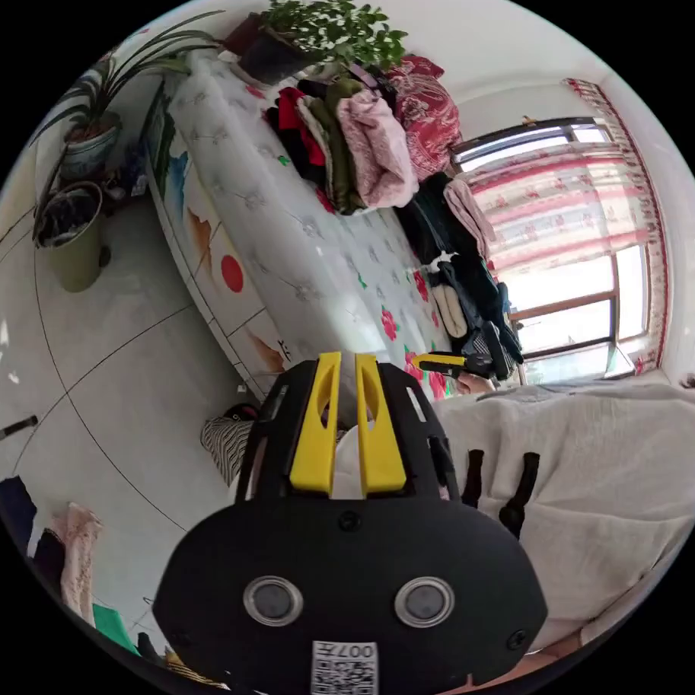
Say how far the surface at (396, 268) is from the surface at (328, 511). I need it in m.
0.83 m

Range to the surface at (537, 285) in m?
2.20 m

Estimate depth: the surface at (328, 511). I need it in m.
0.05 m

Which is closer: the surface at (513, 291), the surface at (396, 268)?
the surface at (396, 268)

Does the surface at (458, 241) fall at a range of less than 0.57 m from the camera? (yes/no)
no

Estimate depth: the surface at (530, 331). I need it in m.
2.55 m

